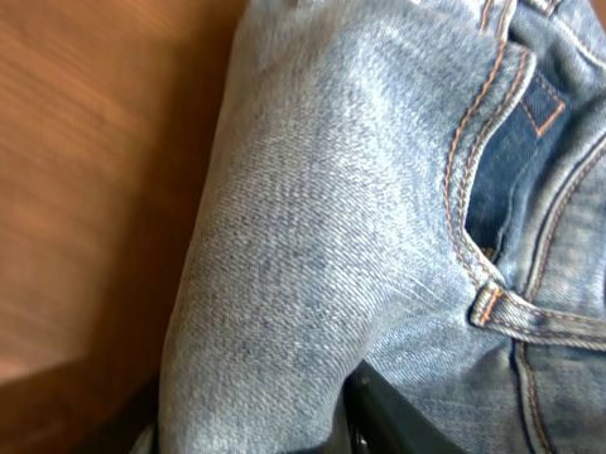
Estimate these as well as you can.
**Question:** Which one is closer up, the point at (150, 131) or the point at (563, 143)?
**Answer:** point at (150, 131)

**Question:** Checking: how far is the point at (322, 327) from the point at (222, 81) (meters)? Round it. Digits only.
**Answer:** 0.11

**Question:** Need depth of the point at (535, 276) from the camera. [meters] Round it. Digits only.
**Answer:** 0.16

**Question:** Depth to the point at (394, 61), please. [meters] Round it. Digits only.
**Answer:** 0.11

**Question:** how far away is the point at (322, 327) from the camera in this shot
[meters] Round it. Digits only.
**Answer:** 0.08

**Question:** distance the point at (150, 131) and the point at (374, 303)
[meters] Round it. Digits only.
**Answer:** 0.09

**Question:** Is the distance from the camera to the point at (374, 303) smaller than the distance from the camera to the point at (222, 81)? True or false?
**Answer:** true

